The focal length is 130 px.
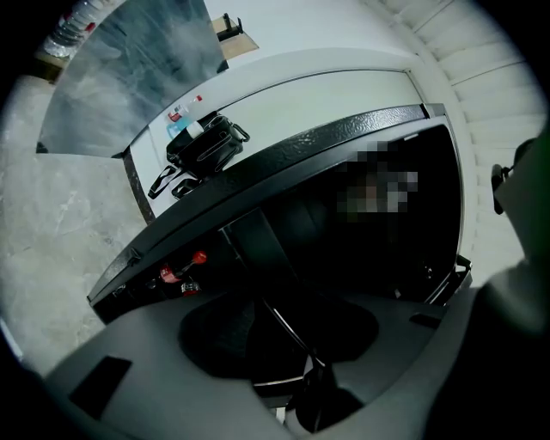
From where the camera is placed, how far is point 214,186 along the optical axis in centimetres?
9.1

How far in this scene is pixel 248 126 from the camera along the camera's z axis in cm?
67.4

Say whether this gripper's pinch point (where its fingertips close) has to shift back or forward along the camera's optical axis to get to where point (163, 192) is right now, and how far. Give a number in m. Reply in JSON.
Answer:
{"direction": "forward", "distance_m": 0.387}

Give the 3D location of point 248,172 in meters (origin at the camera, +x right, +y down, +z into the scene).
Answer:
(-0.020, -0.034, 0.090)

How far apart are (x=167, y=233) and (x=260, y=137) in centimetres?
77.2

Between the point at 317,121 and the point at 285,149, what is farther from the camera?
the point at 317,121

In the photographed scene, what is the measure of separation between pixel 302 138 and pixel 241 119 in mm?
828

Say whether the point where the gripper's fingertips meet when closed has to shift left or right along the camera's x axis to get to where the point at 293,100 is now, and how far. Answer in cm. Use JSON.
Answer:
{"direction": "right", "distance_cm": 9.7}

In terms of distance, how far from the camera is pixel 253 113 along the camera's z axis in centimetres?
65.8

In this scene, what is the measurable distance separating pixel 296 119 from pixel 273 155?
81.5cm

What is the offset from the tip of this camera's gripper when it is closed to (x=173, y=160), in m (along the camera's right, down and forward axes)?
(-0.446, -0.301, 0.326)

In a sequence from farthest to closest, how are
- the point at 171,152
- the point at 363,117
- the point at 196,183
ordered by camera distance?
the point at 196,183
the point at 171,152
the point at 363,117

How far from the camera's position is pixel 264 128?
67.8cm

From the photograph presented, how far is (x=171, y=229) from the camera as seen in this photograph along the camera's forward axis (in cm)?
9.5

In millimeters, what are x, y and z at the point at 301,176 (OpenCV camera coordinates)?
(21, -37, 109)

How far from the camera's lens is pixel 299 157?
3.53 inches

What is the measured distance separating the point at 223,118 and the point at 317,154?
0.54m

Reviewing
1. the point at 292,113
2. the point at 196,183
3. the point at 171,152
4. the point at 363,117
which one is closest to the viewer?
the point at 363,117

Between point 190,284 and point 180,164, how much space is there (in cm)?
49.0

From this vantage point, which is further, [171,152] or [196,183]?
[196,183]

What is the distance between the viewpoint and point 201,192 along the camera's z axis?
9.2 centimetres

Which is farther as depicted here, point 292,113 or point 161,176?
point 292,113

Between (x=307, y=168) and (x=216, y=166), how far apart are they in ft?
2.11

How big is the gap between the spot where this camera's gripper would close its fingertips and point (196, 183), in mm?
658

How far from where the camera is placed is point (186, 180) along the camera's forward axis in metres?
0.52

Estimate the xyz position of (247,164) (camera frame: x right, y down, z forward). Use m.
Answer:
(-0.022, -0.040, 0.089)

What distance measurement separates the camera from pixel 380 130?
8.6 cm
